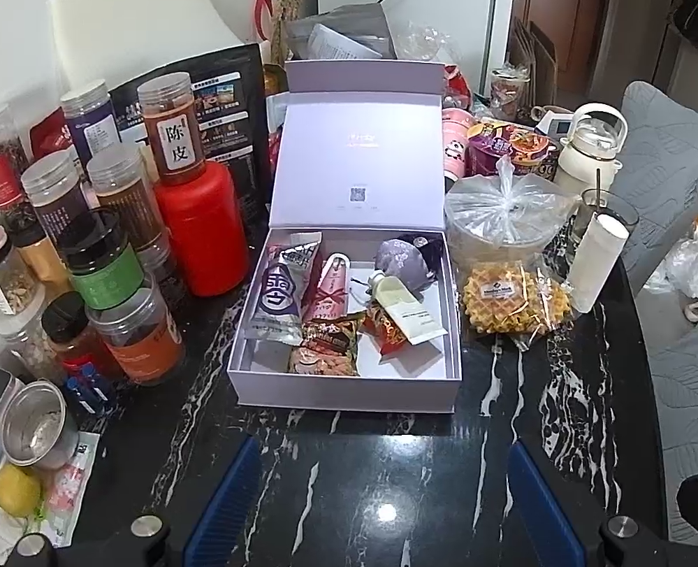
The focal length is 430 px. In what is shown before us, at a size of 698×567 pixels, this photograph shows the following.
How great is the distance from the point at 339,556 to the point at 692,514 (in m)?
0.299

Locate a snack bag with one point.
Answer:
(325, 347)

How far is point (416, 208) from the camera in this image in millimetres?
530

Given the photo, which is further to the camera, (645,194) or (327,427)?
(645,194)

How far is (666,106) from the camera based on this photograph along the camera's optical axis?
0.684m

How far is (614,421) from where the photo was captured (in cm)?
38.4

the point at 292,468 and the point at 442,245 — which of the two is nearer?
the point at 292,468

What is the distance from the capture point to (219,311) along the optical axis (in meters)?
0.518

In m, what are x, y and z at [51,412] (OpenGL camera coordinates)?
(-0.347, -0.137, -0.391)

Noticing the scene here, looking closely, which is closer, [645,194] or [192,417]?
[192,417]

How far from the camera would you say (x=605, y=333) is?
47.3cm

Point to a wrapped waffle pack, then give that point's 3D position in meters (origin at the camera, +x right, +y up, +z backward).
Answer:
(512,301), at (0.182, -0.018, -0.455)

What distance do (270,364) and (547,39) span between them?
146.3 centimetres

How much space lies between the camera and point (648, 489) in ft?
1.060

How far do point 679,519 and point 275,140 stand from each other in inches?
34.47

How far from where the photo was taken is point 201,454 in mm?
383

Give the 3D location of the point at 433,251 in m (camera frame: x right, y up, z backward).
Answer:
(0.102, 0.040, -0.511)

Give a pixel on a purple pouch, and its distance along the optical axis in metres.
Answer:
(400, 266), 0.484 metres

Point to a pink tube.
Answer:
(332,291)

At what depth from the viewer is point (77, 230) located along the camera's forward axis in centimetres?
34.7

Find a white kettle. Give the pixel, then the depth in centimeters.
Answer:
(589, 147), 56.1 centimeters

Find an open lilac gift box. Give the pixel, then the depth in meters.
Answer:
(344, 396), 0.397 meters

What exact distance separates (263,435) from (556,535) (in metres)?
0.363
